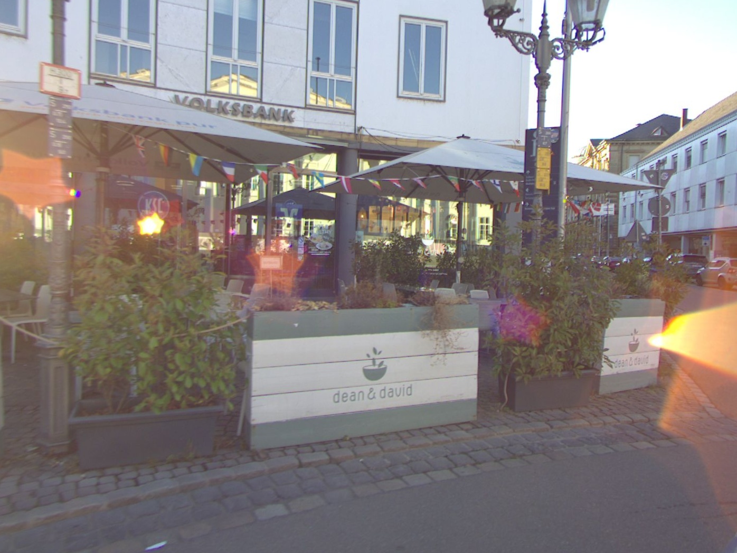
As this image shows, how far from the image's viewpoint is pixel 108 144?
7.77 meters

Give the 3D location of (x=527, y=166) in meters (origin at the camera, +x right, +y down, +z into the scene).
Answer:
(1.87, -1.25, 6.19)

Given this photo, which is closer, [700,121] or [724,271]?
[724,271]

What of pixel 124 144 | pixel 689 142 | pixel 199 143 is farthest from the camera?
pixel 689 142

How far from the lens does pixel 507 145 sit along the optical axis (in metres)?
8.72

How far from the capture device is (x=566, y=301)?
4.81m

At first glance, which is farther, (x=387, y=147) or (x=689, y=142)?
(x=689, y=142)

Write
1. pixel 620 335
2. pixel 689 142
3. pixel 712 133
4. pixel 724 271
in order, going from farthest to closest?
pixel 689 142
pixel 712 133
pixel 724 271
pixel 620 335

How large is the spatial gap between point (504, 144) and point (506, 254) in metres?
4.60

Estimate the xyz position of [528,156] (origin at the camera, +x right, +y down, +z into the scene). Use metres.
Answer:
(1.87, -1.36, 6.17)

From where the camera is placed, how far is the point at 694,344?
9199mm

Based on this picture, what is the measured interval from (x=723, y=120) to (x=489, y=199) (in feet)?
129

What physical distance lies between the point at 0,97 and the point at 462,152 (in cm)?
549

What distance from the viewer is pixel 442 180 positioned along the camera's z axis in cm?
1075

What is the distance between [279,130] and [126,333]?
2.68 metres

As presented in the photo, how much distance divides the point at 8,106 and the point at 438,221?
178ft

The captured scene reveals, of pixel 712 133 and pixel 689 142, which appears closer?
pixel 712 133

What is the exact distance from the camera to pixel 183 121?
5199 millimetres

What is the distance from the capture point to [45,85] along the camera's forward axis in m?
3.41

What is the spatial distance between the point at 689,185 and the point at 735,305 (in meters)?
37.1

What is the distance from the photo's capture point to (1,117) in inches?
252

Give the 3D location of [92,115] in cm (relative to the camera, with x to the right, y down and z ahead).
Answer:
(-252, -141, 463)

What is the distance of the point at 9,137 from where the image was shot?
731cm
